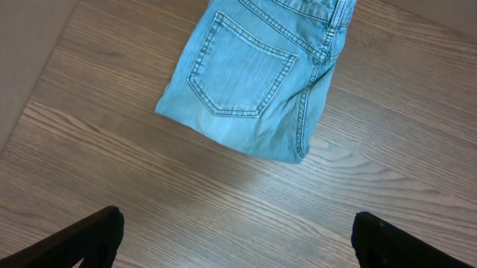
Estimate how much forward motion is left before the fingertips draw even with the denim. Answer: About 26.3 centimeters.
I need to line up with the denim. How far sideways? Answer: Right by 1.0 centimeters.
